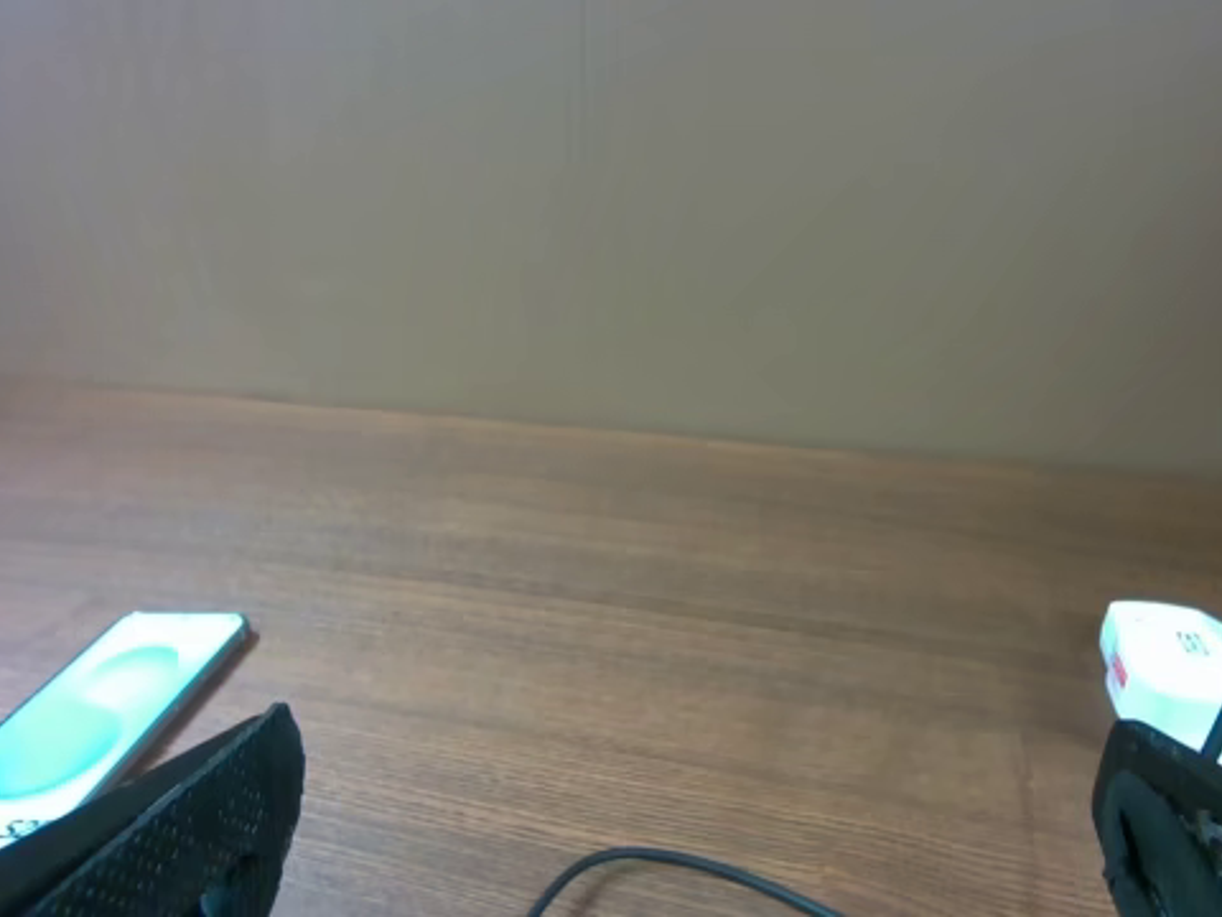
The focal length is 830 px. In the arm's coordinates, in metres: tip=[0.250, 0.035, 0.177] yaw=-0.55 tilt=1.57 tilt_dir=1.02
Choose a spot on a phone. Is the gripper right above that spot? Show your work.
Phone: at (77, 734)
Going straight down, the gripper lands: below the picture
Error right in the picture: about -0.258 m
Error up in the picture: about 0.189 m
Picture right, in the arm's axes = (cos(yaw), sin(yaw)) = (cos(-0.55), sin(-0.55)) = (0.853, -0.523)
Picture up, in the arm's axes = (-sin(yaw), cos(yaw)) = (0.523, 0.853)
Move = error right * picture right + error up * picture up = -0.258 * (0.853, -0.523) + 0.189 * (0.523, 0.853) = (-0.121, 0.296) m
Goal = tip + move = (0.250, 0.035) + (-0.121, 0.296) = (0.129, 0.331) m
Distance to move = sqrt((-0.121)^2 + 0.296^2) = 0.320 m
Lined up (within 0.02 m)? 0.320 >= 0.02, so no
